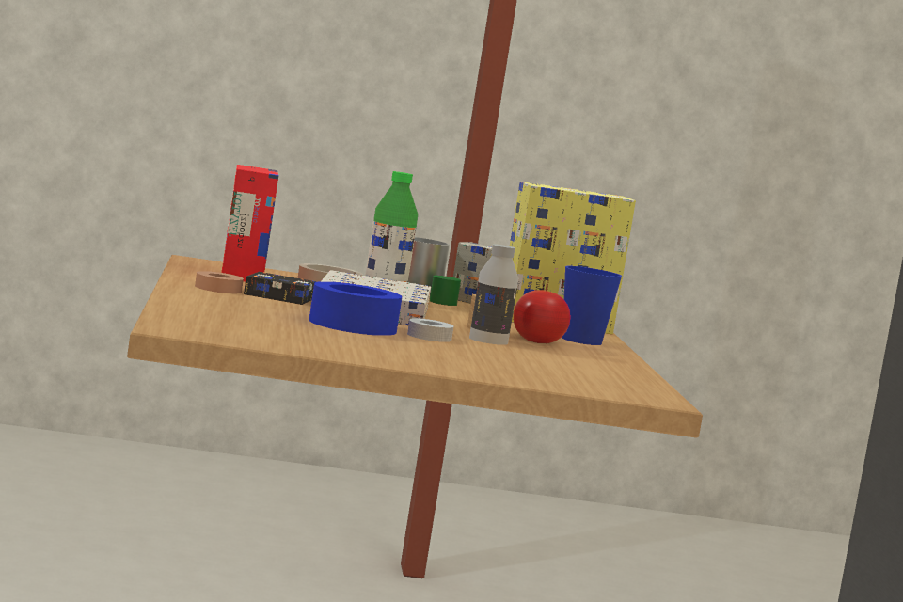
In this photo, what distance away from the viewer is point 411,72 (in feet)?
17.272

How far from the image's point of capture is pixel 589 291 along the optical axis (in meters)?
2.651

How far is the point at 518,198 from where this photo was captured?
110.35 inches

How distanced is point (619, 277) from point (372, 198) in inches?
105.74

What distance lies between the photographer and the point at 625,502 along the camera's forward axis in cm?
549.9

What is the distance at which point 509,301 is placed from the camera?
2530 millimetres

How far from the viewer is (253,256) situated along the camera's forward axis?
2.750m

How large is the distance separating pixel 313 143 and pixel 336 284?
2798mm

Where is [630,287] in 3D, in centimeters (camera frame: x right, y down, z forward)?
(50.7, -3.9, 541.2)

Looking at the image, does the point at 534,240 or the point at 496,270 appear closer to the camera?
the point at 496,270

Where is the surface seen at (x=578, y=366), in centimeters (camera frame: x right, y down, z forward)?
(16.3, 8.4, 245.5)

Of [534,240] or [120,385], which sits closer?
[534,240]

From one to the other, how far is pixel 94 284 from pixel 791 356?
1979 millimetres

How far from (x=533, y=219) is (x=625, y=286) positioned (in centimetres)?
267.5

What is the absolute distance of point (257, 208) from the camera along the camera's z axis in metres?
2.741

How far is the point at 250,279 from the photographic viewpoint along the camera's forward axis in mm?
2619

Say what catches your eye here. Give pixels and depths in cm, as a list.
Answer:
- box [249,221]: 274.2 cm
- cylinder [445,290]: 284.8 cm
